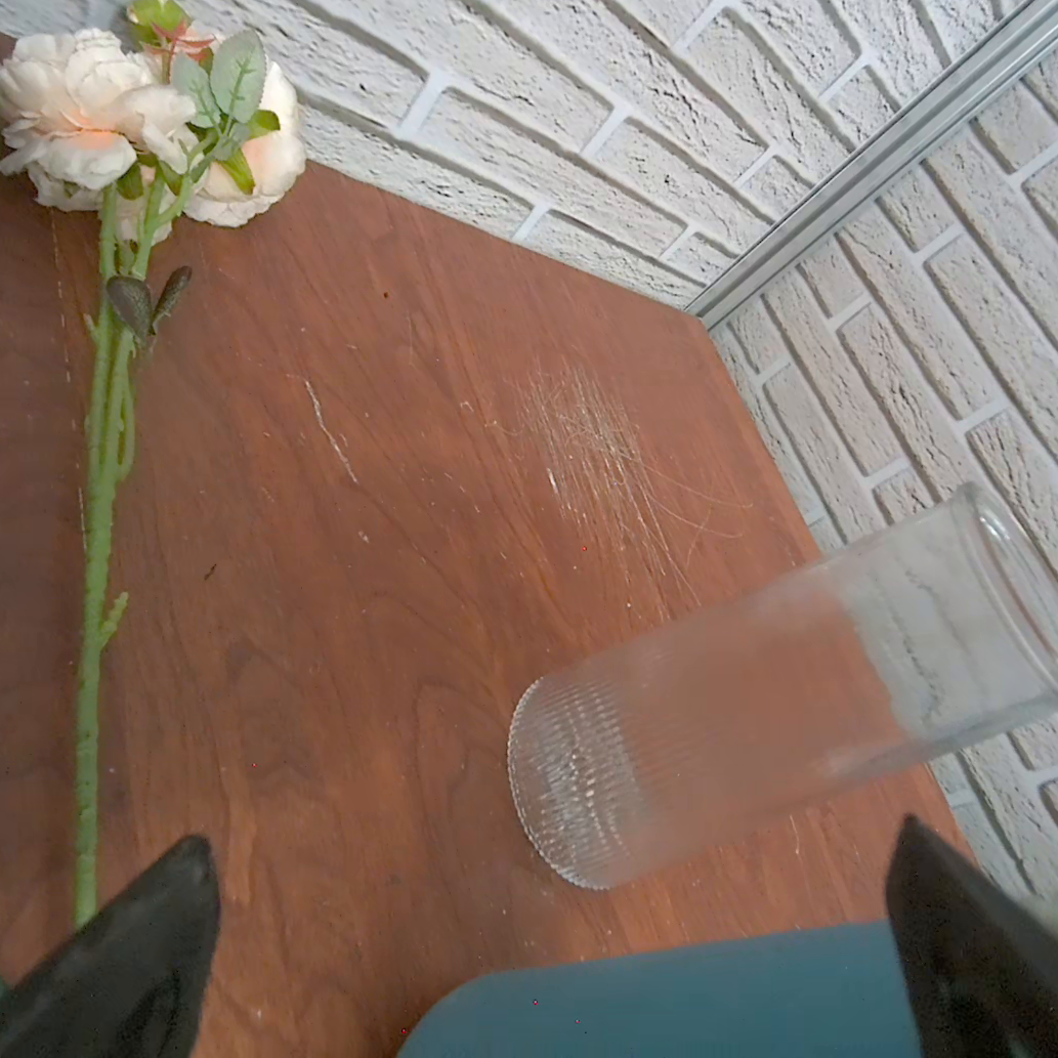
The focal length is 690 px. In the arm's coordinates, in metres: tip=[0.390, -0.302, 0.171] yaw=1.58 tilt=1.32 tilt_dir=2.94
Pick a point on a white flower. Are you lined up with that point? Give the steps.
White flower: pixel (86, 103)
Where the gripper would land if it went straight down: (165, 1030)
Offset right in the picture: about -0.138 m
Offset up in the picture: about 0.240 m
Picture right, in the arm's axes = (cos(yaw), sin(yaw)) = (cos(1.58), sin(1.58)) = (-0.009, 1.000)
Picture up, in the arm's axes = (-sin(yaw), cos(yaw)) = (-1.000, -0.009)
Move = offset right * picture right + offset up * picture up = -0.138 * (-0.009, 1.000) + 0.240 * (-1.000, -0.009) = (-0.239, -0.140) m
Target = tip + move = (0.390, -0.302) + (-0.239, -0.140) = (0.151, -0.442) m
Distance to move = sqrt((-0.239)^2 + (-0.140)^2) = 0.277 m
Lined up (within 0.02 m)? 0.277 >= 0.02, so no
